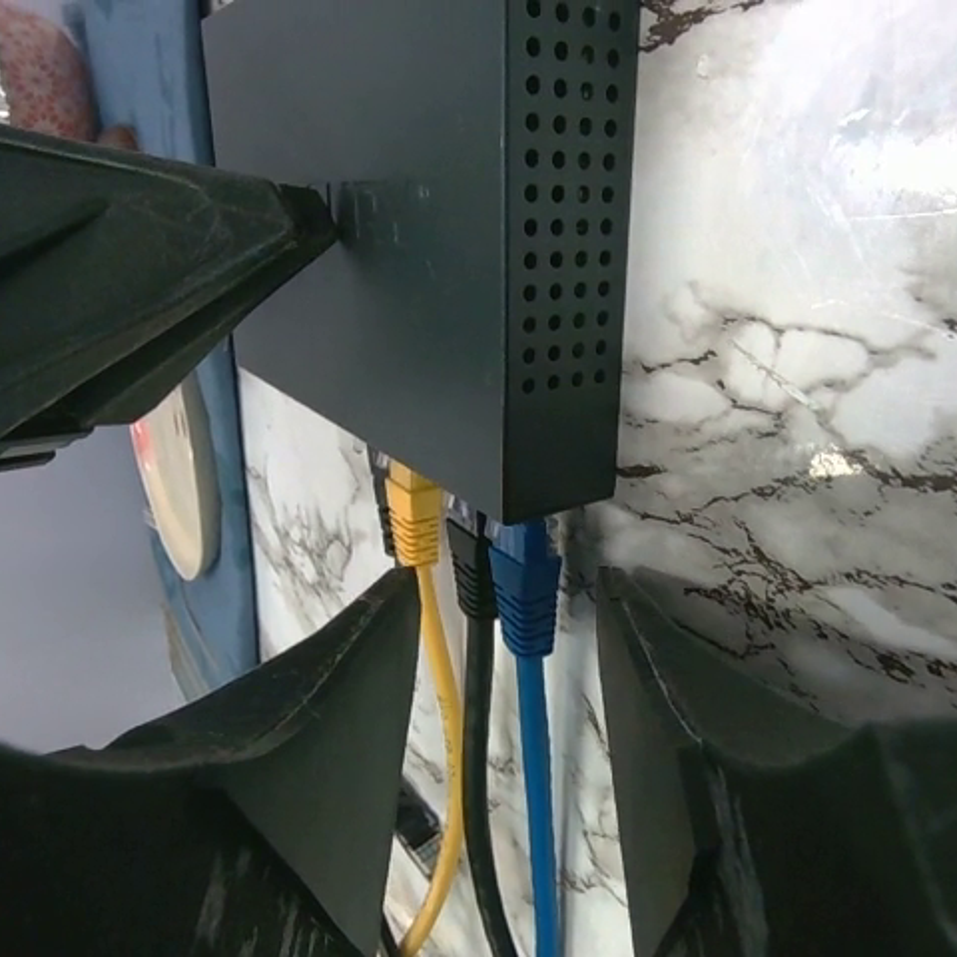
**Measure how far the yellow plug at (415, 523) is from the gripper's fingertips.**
About 4.5 cm.

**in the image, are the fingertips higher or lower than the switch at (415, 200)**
Lower.

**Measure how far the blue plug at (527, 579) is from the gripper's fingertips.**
About 0.4 cm.

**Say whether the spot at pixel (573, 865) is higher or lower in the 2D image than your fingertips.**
Lower.

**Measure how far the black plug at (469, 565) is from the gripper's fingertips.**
About 1.8 cm.

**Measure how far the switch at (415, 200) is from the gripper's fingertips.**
About 7.2 cm.

